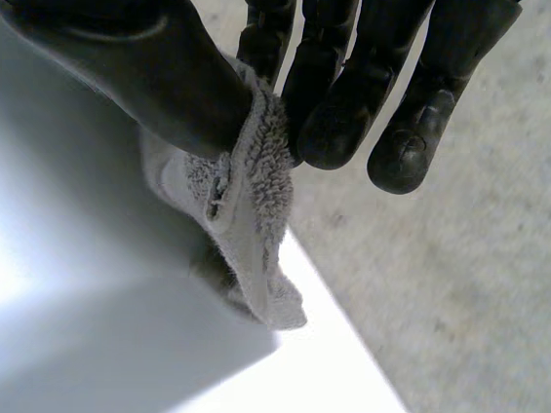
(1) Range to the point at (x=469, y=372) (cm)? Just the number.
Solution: 50.4
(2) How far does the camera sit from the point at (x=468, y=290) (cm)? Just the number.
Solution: 50.4
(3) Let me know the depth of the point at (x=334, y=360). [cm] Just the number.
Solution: 48.9
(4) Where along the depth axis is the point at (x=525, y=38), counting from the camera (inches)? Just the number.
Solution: 18.7
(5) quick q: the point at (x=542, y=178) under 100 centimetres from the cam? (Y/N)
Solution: Y
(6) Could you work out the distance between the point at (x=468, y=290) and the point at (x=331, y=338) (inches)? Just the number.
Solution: 7.6
